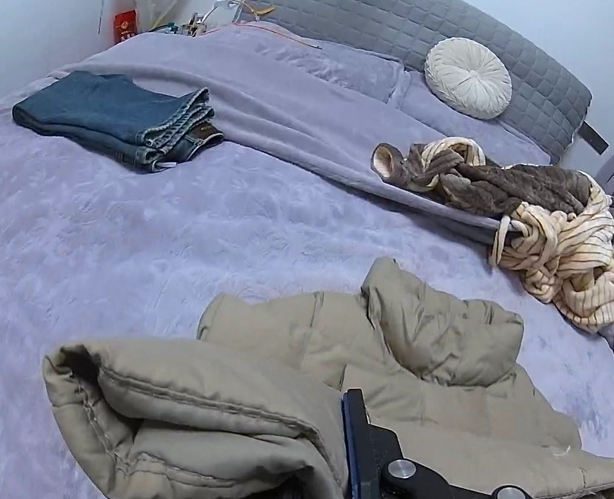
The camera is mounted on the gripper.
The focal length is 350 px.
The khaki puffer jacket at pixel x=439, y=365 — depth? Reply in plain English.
The camera is 387 mm from the khaki puffer jacket at pixel x=439, y=365.
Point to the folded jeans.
x=120, y=117
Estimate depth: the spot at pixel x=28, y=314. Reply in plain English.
Roughly 297 mm.
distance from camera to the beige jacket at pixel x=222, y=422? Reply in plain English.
62 mm from the camera.
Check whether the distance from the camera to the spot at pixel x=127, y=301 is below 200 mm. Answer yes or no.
No
